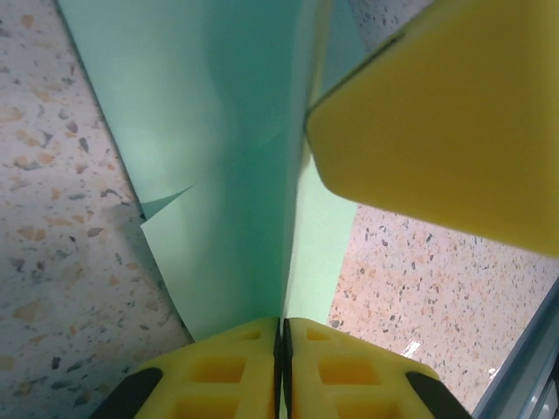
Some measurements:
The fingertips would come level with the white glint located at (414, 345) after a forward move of 4cm.
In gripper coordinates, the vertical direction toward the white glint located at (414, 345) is down.
